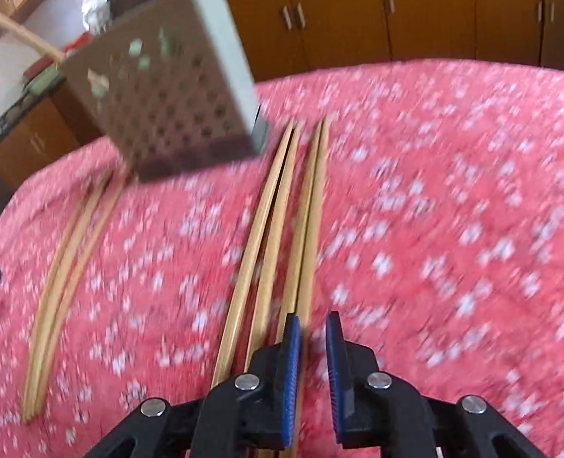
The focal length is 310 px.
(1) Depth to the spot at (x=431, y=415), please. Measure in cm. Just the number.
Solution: 5.9
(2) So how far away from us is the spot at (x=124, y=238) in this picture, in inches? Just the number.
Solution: 8.6
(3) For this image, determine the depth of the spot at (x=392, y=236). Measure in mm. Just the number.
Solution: 151
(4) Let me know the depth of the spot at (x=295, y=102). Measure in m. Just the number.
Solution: 0.278
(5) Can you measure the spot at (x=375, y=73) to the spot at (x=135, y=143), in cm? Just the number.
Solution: 24.3
